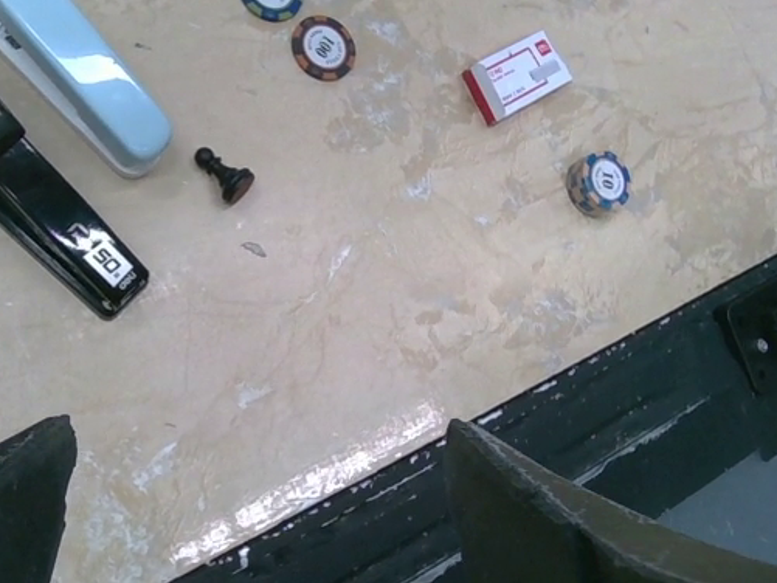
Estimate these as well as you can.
Query: How far left/right must the TCP travel to sit in line with the black pawn? I need it in centimetres. Digits only. Use signs: + is right.
Result: -2.4
Query: Measure the sideways offset of the light blue stapler near (45, 36) from the jaws. I need it in centimetres. Digits only. Use signs: + is right.
Result: -10.2
Query: How far is it, along the gripper's heading, from the fingertips to the black pawn? I need it in centimetres. Digits only.
Result: 20.9
